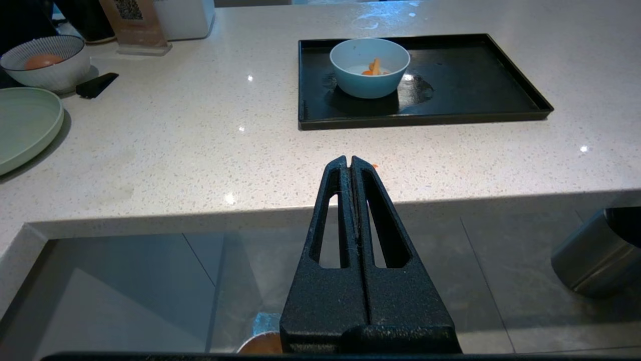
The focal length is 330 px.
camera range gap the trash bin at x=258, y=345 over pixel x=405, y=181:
40.0 centimeters
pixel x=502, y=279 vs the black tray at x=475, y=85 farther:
pixel x=502, y=279
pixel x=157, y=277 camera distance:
63.6 centimeters
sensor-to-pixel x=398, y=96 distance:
50.8 centimeters
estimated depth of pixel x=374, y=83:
46.8 centimeters
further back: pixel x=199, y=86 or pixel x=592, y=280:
pixel x=592, y=280
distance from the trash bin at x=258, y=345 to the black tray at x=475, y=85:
73.7 centimeters
